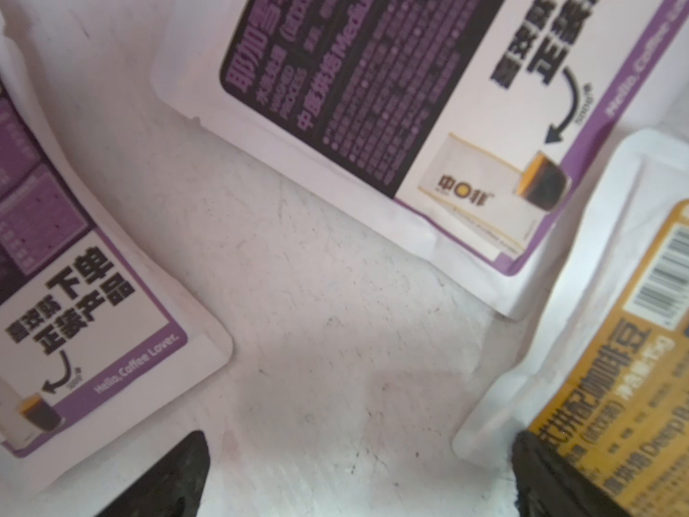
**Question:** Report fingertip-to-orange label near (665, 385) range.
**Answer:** About 3.3 inches.

